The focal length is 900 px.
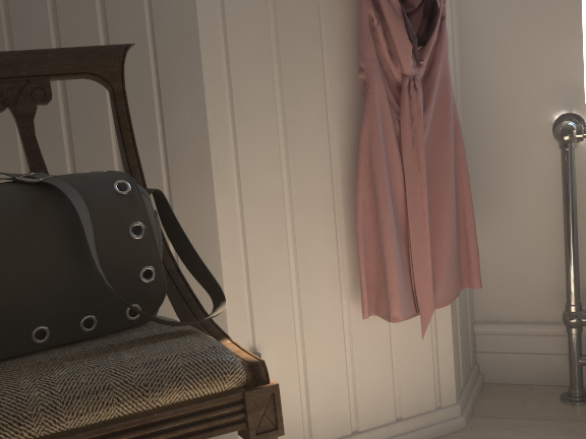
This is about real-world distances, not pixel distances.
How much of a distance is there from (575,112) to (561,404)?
0.69m

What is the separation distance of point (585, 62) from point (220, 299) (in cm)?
124

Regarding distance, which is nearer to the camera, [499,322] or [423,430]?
[423,430]

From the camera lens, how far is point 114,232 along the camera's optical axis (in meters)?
1.25

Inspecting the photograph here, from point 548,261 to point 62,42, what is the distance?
122cm

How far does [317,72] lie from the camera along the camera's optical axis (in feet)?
5.80

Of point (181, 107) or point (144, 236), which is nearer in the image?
point (144, 236)

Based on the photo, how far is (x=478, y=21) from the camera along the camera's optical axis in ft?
6.90

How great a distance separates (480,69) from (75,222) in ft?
4.01

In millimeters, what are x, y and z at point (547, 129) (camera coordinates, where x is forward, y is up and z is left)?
(2094, 214, -607)

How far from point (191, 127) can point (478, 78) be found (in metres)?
0.79

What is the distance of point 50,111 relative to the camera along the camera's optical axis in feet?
5.92

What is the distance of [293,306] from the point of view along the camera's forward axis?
1817 mm

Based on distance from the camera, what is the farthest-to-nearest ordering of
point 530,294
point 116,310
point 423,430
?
point 530,294 → point 423,430 → point 116,310

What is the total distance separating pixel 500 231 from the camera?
2.18 m

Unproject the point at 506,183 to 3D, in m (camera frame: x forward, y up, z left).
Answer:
(2.16, 0.09, -0.52)

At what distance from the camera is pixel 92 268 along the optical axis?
1.24m

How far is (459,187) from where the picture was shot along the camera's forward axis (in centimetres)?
193

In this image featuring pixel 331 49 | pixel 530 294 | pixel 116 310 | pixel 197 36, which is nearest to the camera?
pixel 116 310

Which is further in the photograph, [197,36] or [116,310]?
[197,36]

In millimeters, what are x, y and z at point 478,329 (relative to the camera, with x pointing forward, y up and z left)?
(2230, -277, -466)

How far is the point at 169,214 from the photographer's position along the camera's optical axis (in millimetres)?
1357

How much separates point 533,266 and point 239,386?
1.16m
